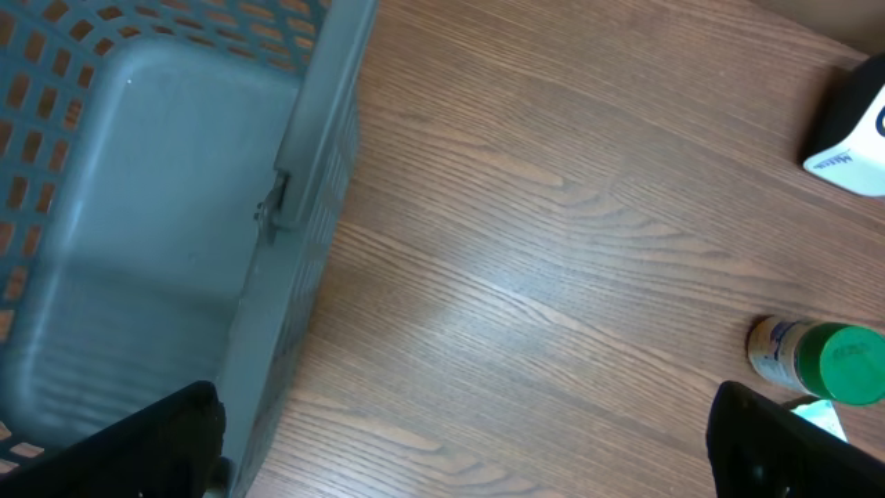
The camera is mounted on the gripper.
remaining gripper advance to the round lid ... 22.2 centimetres
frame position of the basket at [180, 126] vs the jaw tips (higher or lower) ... Higher
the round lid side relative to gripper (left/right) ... Right
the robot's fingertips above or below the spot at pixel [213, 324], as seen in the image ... Below
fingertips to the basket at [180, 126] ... 41.9 centimetres
